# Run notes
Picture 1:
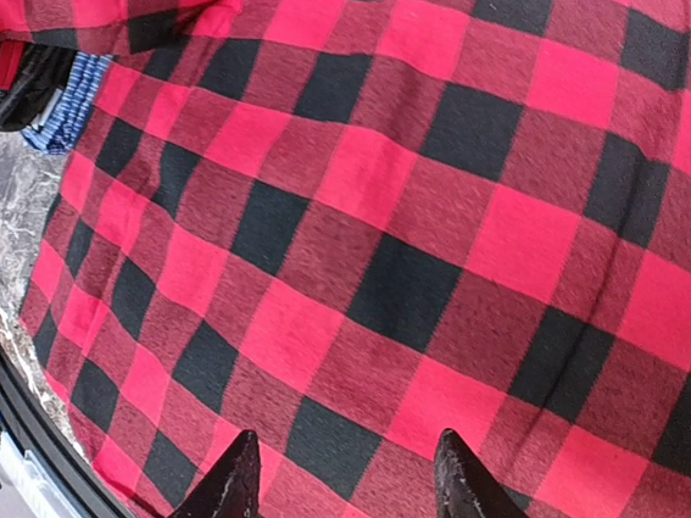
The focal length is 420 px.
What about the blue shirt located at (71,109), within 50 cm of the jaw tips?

Yes

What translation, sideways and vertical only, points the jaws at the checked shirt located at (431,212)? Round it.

Slide 4 cm right and 2 cm up.

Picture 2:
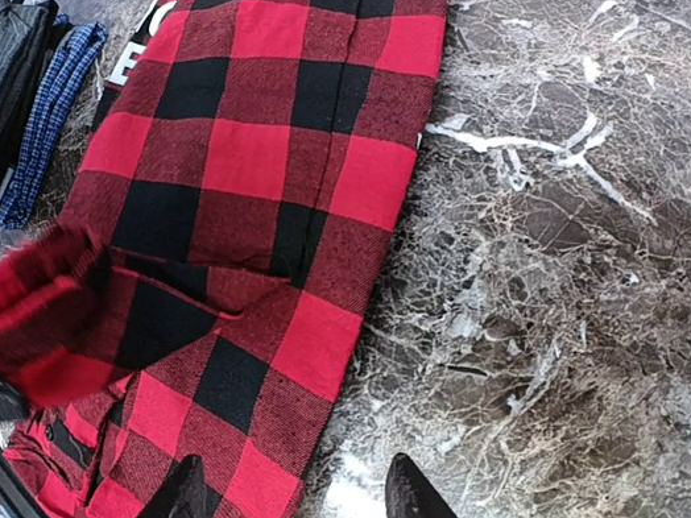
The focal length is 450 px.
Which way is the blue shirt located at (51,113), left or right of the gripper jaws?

Going by the photo, left.

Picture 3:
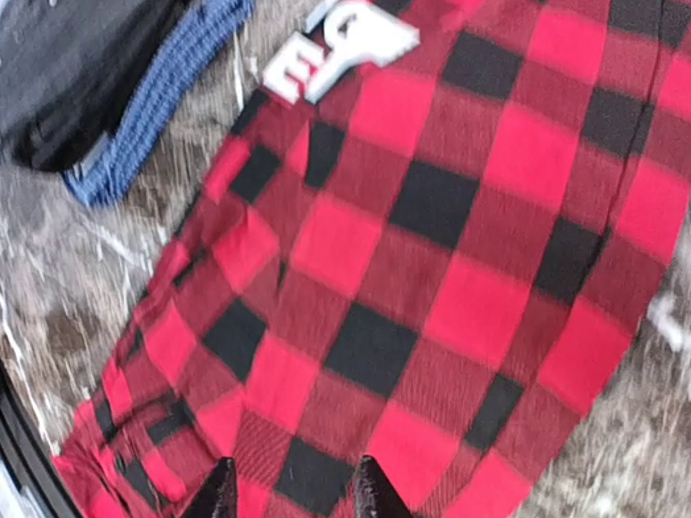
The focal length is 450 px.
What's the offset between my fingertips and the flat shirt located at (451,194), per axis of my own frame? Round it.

Shift 7 cm right, 2 cm up and 13 cm forward.

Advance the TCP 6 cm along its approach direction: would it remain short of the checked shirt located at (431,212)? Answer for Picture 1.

Yes

